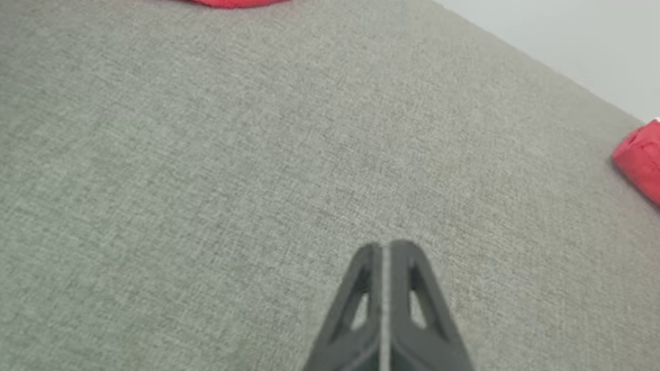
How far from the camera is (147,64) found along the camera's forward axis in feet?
0.713

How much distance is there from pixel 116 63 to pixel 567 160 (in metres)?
0.222

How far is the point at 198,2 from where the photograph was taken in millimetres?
261

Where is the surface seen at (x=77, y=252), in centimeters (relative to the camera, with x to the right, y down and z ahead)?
(-7.0, 1.9, 15.5)

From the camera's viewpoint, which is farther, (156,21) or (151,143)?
(156,21)

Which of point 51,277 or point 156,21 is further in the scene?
point 156,21

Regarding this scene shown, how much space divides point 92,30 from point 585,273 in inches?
8.72

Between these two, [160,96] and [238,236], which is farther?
[160,96]

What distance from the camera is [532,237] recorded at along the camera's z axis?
22.6cm

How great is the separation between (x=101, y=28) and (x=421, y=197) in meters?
0.140

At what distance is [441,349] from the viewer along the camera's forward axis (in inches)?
2.99

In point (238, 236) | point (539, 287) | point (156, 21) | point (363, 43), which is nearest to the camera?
point (238, 236)

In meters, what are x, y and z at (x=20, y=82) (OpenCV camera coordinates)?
(-0.101, -0.033, 0.190)

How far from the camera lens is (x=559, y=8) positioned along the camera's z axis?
0.568 meters

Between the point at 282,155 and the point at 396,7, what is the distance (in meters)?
0.193

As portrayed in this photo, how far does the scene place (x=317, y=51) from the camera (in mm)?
269

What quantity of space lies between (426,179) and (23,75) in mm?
151

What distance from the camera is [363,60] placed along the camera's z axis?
28.0 centimetres

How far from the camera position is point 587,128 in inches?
13.19

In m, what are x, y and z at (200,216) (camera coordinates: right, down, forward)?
(-0.040, 0.010, 0.176)

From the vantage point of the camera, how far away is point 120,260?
15.8 centimetres

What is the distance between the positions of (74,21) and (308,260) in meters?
0.131

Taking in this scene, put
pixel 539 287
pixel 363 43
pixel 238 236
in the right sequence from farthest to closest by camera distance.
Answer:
pixel 363 43 > pixel 539 287 > pixel 238 236
